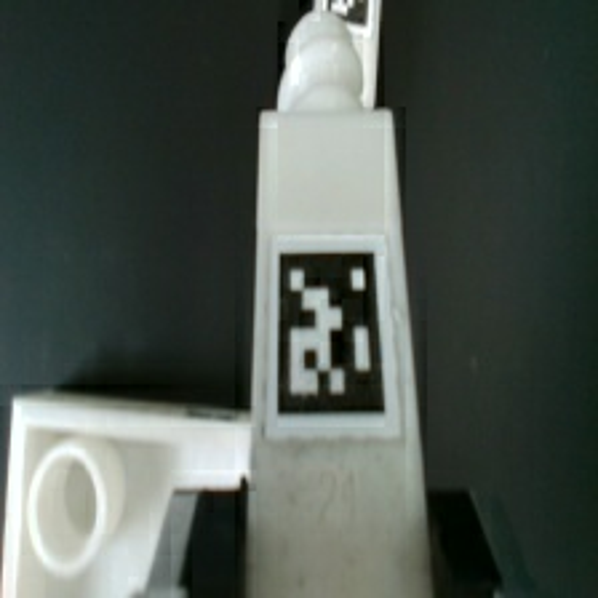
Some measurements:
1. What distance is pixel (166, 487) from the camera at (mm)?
The depth is 208 mm.
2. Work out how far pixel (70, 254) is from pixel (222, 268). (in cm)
Around 7.5 cm, point to point.
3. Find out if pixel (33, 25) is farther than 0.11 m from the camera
Yes.
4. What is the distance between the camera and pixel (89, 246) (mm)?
213 mm or so.
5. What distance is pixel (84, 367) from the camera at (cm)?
Roughly 21.0 cm.
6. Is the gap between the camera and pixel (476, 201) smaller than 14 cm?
No.
